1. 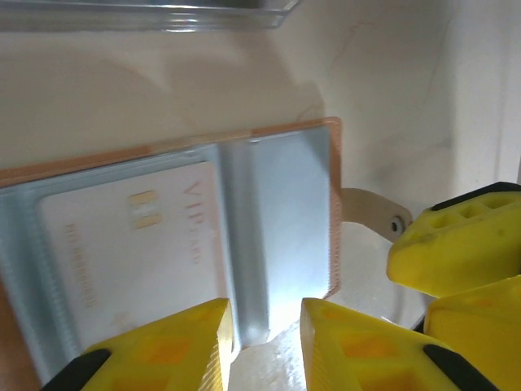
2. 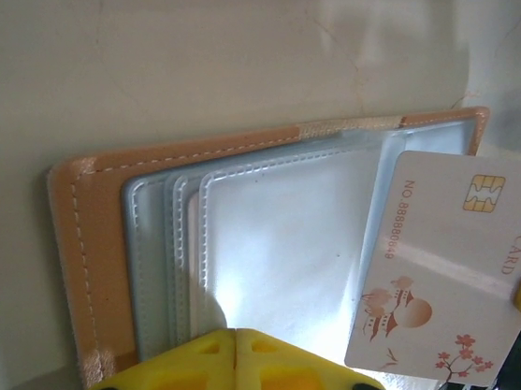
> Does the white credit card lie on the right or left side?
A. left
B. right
B
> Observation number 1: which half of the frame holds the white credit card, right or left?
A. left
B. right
A
